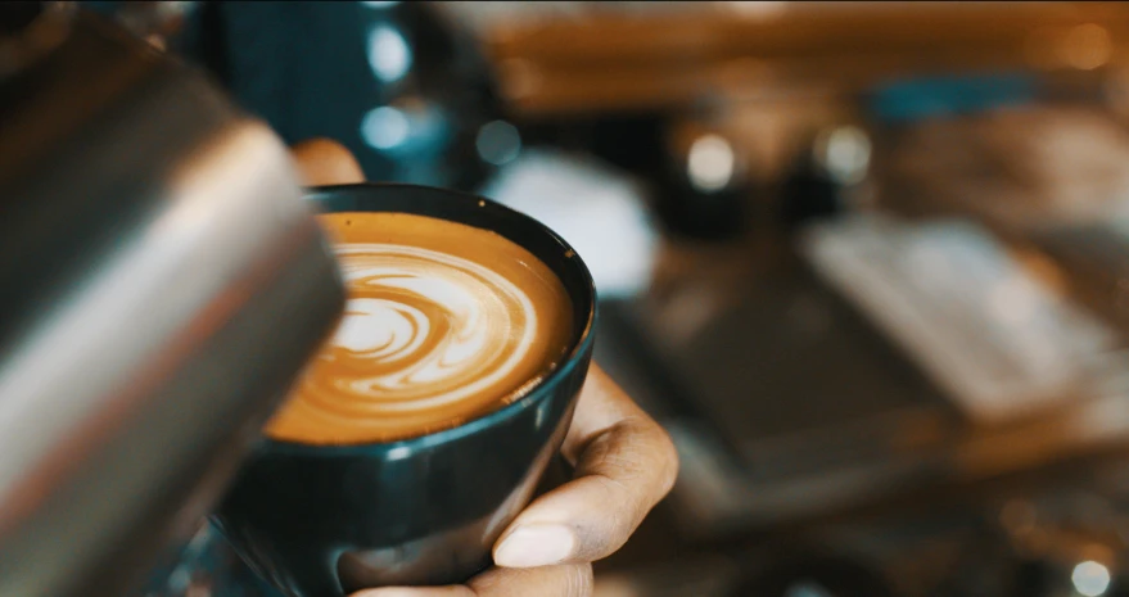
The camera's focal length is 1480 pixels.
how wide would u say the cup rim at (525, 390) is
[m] 0.072 meters
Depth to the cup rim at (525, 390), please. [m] 0.349 meters
